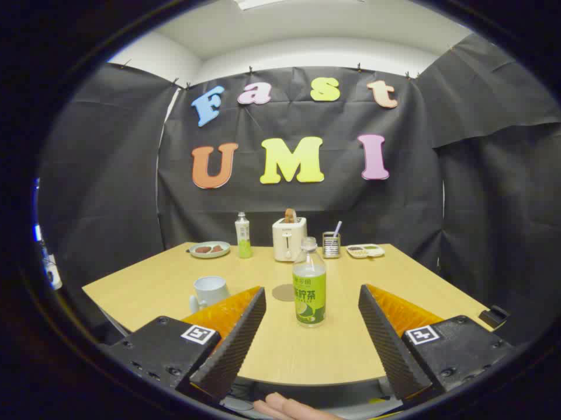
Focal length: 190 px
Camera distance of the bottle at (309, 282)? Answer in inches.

11.7 in

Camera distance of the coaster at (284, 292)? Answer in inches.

18.4 in

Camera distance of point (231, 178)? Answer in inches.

40.7 in

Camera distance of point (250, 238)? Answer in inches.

40.2 in

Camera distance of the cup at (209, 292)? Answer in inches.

12.9 in

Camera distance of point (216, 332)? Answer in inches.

3.0 in

